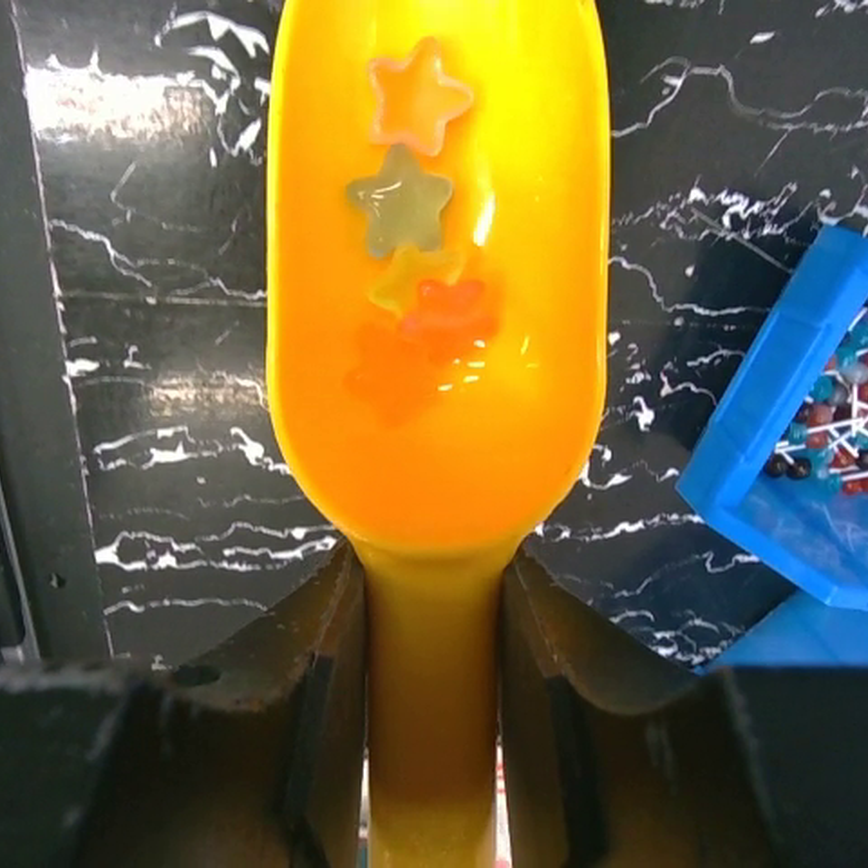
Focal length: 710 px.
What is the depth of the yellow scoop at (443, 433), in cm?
11.8
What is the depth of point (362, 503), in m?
0.12
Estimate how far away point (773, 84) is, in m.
0.31
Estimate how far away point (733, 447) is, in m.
0.36
